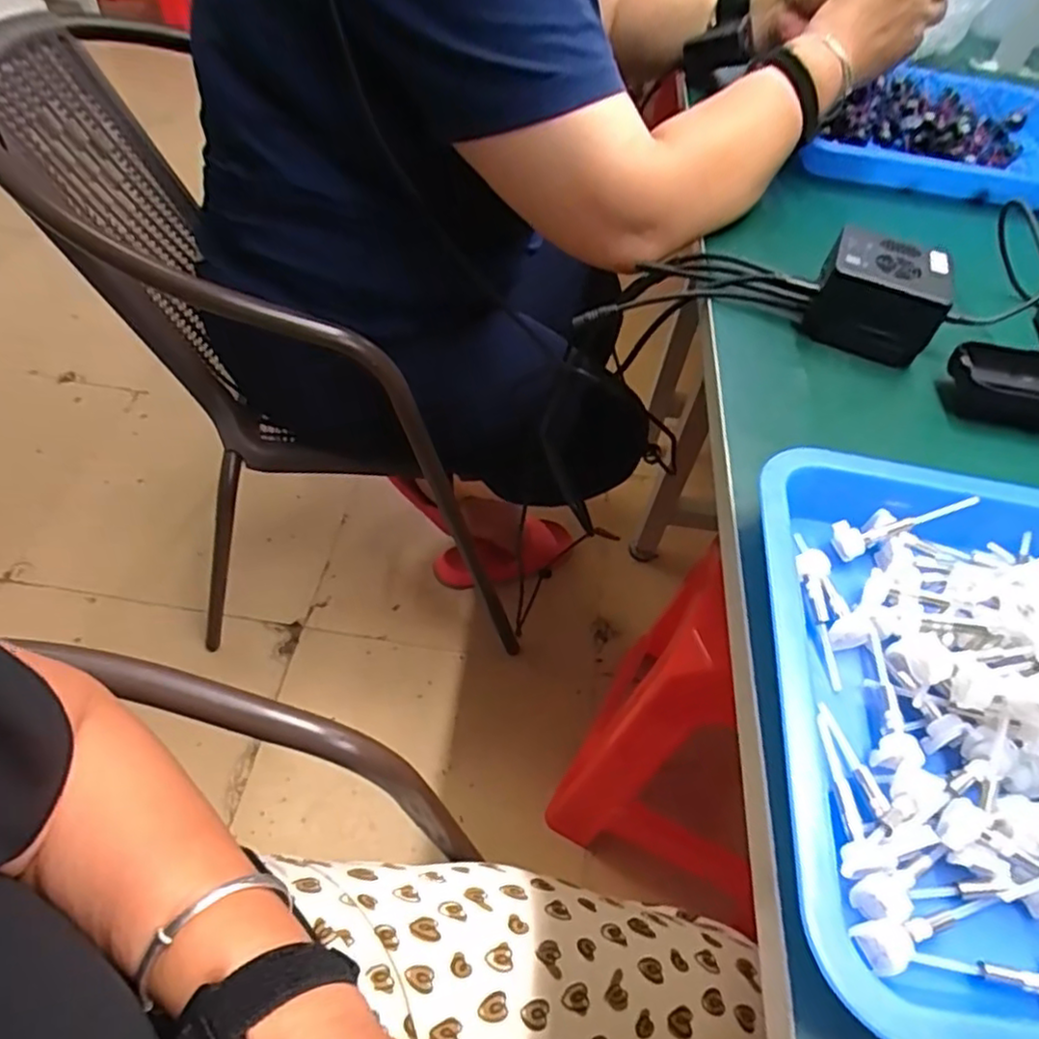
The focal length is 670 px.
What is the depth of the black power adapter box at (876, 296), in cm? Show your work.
Edge pixels: (820, 273), (946, 318)
Physical span: about 9.1 cm
Apparent span = sqrt((946 - 820)^2 + (318 - 273)^2) = 134 px
Distance = focal length * physical span / apparent span = 670 * 9.1 / 134 = 45.5 cm
